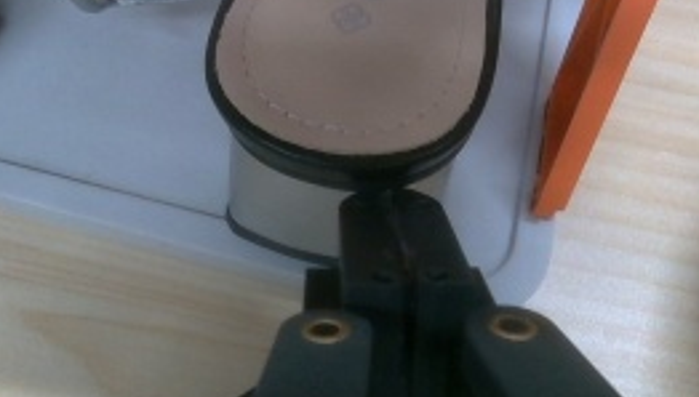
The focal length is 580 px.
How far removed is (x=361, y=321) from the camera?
2.86 inches

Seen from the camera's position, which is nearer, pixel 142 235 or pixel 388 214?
pixel 388 214

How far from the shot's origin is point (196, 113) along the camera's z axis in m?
0.156

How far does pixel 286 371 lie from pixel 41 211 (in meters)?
0.109

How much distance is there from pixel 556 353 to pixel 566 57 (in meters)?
0.105

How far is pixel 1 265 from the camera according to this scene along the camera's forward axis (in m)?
0.148

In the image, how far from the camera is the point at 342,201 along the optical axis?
0.095m

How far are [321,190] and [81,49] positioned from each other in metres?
0.109

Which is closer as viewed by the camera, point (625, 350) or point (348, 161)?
point (348, 161)

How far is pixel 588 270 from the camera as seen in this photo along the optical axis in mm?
154

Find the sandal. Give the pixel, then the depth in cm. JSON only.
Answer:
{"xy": [369, 19], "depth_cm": 9.4}

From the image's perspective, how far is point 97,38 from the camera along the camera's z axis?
16.4 cm

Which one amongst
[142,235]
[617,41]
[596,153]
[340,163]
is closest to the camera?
[340,163]

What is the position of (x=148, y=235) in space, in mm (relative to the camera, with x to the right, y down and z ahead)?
(-50, 9, 141)

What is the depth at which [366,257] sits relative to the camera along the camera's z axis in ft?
0.272

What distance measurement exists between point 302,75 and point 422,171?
2.3 centimetres

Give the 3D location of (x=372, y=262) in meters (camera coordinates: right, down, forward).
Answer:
(0.003, 0.009, 0.082)

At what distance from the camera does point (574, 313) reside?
0.150 m
